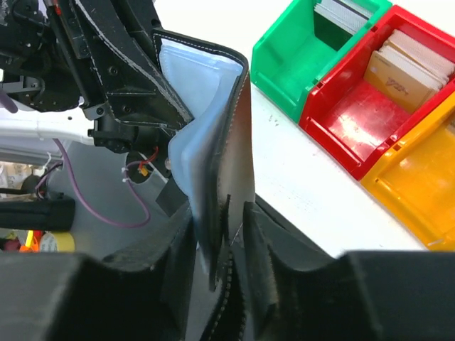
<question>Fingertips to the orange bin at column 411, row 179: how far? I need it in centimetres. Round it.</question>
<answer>approx 33 centimetres</answer>
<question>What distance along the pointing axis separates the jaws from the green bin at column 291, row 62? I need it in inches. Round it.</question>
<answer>Close to 14 inches.</answer>
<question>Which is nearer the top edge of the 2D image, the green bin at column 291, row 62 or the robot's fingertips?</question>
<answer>The green bin at column 291, row 62 is closer to the top edge than the robot's fingertips.</answer>
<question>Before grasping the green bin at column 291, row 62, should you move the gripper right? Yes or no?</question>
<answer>yes</answer>
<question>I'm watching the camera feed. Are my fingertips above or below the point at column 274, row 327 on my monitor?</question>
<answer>In the photo, the fingertips are above the point at column 274, row 327.</answer>
